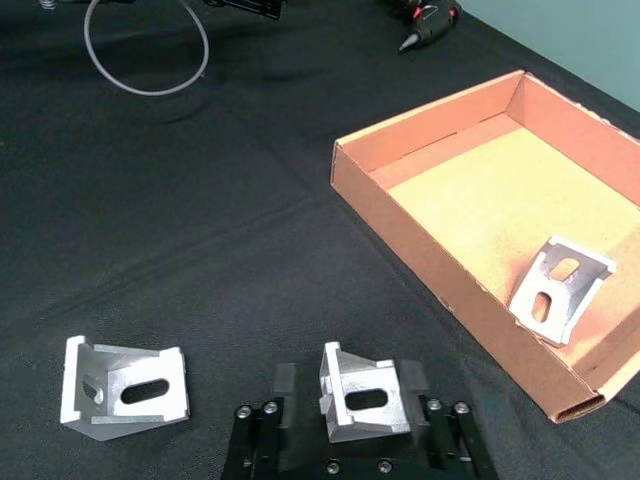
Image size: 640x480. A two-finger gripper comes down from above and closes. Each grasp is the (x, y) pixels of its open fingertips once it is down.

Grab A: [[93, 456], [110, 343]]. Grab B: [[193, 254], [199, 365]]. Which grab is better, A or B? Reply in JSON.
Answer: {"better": "A", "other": "misses"}

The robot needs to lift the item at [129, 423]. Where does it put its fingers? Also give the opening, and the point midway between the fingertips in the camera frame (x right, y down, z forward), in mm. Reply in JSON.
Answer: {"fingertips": [[117, 474], [132, 325]], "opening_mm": 67, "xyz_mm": [-89, 70, 180]}

